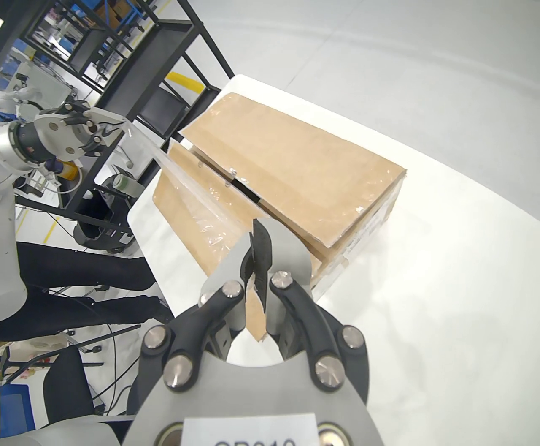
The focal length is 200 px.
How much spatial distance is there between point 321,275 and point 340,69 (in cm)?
144.3

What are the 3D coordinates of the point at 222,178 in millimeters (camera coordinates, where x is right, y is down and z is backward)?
(-62, -55, -271)

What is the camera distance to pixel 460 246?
290 millimetres

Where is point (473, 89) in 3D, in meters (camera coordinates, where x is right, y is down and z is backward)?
(1.000, -0.641, -0.889)

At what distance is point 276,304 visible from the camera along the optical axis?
0.269 ft

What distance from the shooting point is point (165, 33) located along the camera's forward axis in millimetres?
723

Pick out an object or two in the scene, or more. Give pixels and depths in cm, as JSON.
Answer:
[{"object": "white table", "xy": [443, 254], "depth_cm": 29.8}]

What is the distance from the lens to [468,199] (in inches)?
11.86

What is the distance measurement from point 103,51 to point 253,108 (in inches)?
148.43

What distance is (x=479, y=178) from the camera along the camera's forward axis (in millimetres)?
794

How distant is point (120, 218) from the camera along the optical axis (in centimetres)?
119.9

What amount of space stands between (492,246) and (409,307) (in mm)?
148

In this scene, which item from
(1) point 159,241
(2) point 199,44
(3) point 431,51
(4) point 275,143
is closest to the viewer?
(4) point 275,143

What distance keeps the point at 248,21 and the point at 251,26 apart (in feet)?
0.366

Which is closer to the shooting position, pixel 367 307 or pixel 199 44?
pixel 367 307

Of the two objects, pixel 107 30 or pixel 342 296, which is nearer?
pixel 342 296

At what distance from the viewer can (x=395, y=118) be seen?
3.242 ft

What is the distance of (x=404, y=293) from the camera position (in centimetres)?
30.5
